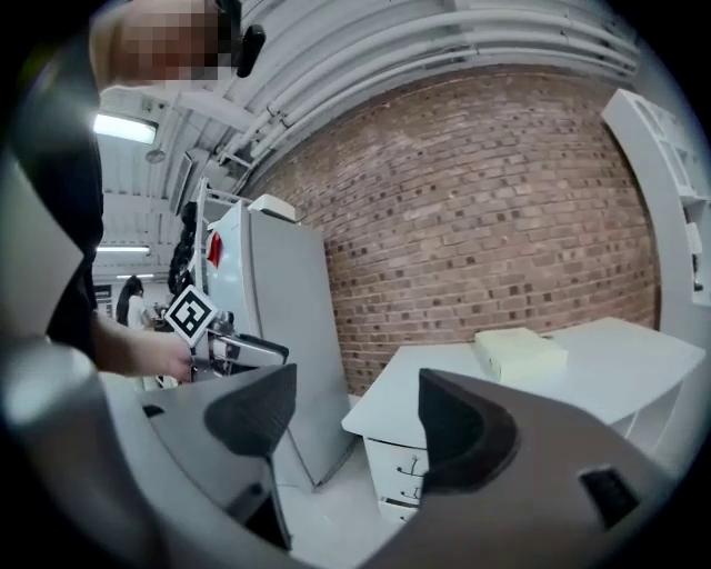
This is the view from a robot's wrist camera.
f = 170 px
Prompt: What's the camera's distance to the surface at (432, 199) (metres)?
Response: 0.785 metres

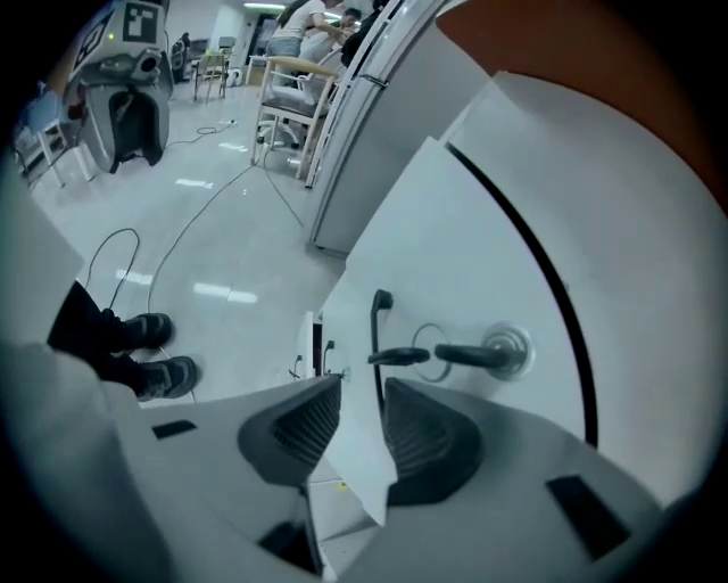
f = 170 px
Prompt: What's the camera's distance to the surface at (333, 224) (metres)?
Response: 0.698 metres

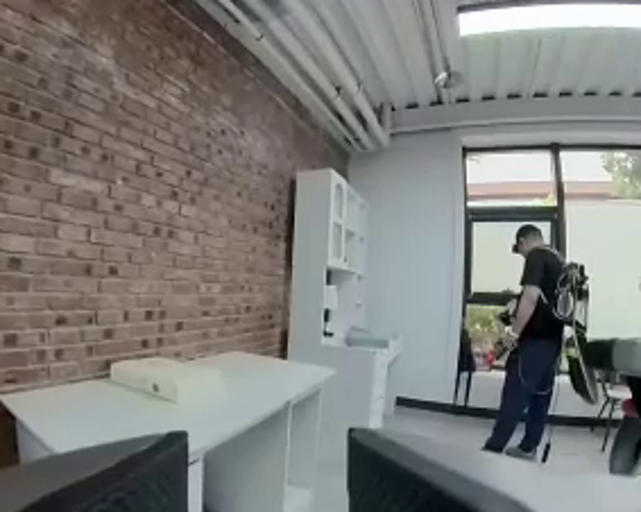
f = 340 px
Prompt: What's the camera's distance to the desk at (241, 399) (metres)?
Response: 1.070 metres

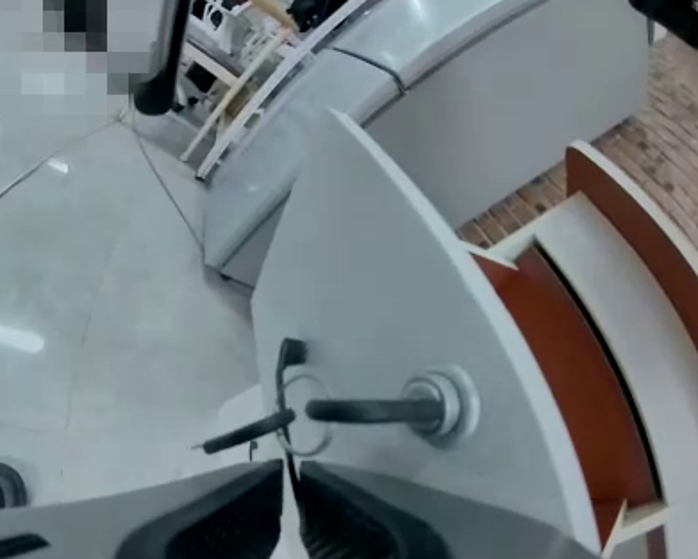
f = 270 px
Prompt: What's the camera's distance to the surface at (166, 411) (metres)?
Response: 0.424 metres

